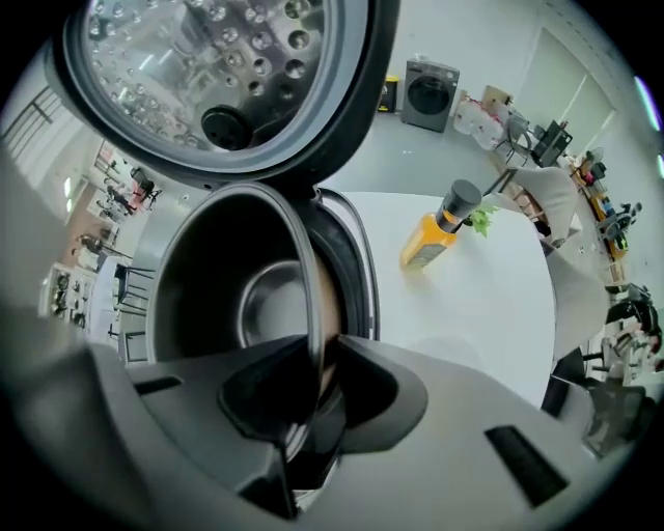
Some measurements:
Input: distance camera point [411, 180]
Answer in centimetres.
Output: 132.4cm
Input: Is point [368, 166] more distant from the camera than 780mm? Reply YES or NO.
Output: YES
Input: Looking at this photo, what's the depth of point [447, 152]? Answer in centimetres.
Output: 137.9cm
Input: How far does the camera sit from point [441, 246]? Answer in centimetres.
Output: 19.0cm
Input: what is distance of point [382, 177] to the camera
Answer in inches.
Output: 54.5in
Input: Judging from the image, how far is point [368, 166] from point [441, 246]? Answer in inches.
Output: 63.3in
